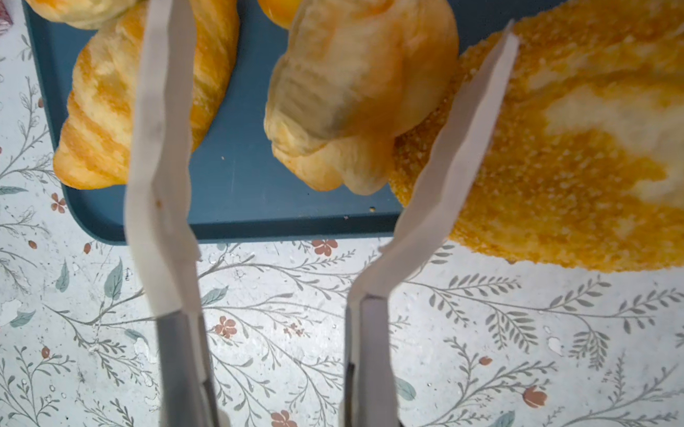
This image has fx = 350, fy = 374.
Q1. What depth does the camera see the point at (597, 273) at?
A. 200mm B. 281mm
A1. A. 200mm

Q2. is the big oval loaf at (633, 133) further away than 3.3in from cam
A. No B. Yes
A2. B. Yes

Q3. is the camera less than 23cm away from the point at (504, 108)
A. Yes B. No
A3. A. Yes

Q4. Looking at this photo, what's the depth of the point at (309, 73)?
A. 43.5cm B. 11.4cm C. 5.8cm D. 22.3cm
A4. B. 11.4cm

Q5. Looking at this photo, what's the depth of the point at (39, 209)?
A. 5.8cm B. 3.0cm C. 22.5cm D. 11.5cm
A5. C. 22.5cm

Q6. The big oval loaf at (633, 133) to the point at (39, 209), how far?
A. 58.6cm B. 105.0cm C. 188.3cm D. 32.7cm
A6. D. 32.7cm

